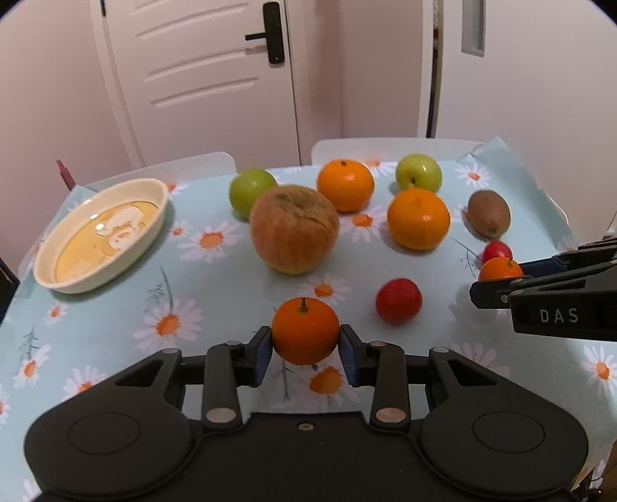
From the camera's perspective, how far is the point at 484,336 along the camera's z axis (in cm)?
18.1

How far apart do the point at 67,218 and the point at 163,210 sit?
190 mm

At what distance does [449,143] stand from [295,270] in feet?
1.004

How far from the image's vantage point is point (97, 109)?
83.0 centimetres

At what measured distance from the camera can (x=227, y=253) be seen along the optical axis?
10.39 inches

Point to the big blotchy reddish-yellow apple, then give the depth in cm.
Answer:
[294, 228], 19.6 cm

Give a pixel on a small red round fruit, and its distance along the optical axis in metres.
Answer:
[399,299], 0.185 metres

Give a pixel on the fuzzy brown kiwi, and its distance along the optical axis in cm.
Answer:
(489, 212), 23.8 cm

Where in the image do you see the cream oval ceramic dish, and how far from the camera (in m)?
[101, 234], 0.301 m

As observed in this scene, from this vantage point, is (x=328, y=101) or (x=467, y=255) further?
(x=328, y=101)

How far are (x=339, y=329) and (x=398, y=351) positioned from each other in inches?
2.07

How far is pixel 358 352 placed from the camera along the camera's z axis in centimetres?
10.7

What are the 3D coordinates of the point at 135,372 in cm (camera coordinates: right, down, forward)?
(-5.6, 3.4, 7.7)

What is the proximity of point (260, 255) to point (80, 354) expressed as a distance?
18.8cm

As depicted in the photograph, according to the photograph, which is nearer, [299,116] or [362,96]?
[362,96]

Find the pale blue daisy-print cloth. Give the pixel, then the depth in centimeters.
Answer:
(215, 294), 23.0 centimeters

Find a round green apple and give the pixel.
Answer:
(249, 189)

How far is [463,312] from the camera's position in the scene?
19.9 cm

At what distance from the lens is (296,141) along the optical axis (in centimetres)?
118.8

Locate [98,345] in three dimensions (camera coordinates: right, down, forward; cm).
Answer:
(-18.0, 6.8, 19.4)

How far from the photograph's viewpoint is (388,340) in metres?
0.189

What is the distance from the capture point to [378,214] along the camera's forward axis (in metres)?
0.291

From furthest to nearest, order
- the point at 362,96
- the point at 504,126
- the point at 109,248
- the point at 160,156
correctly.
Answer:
the point at 160,156 → the point at 362,96 → the point at 504,126 → the point at 109,248
